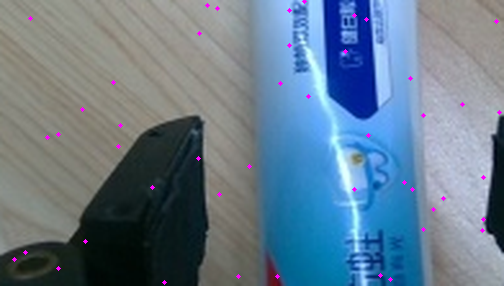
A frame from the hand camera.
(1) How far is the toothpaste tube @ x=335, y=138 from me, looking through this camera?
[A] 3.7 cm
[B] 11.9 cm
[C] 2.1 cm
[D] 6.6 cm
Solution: [B] 11.9 cm
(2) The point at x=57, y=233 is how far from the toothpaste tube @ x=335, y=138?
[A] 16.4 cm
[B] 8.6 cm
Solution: [B] 8.6 cm
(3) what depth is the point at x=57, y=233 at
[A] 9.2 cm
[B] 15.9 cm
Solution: [B] 15.9 cm
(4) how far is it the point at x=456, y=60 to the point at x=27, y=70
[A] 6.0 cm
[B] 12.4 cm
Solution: [B] 12.4 cm
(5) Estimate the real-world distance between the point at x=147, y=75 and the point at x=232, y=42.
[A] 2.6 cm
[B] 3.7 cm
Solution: [A] 2.6 cm
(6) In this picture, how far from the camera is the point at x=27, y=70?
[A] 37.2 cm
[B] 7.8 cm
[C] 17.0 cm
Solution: [C] 17.0 cm
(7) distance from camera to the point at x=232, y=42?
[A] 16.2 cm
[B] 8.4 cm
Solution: [A] 16.2 cm
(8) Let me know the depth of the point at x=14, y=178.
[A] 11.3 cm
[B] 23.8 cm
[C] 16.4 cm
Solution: [C] 16.4 cm
